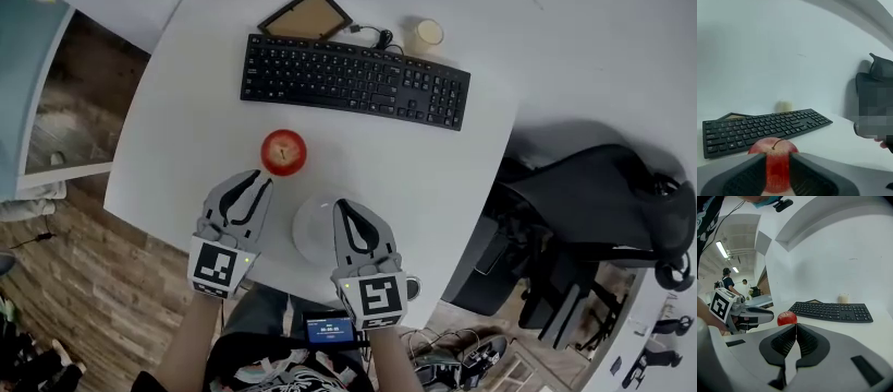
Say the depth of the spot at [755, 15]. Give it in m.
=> approximately 0.394 m
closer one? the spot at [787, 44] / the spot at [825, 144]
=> the spot at [825, 144]
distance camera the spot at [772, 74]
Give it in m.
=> approximately 0.474 m
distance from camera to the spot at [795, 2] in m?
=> approximately 0.458 m
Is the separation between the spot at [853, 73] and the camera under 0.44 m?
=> no
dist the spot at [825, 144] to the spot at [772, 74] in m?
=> approximately 0.341 m
